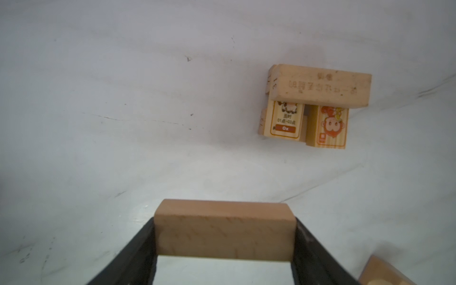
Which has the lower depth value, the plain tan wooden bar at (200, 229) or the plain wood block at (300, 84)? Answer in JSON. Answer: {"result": "plain tan wooden bar"}
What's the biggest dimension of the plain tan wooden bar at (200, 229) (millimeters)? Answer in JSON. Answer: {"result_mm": 74}
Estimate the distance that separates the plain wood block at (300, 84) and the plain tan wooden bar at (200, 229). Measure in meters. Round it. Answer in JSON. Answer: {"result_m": 0.12}
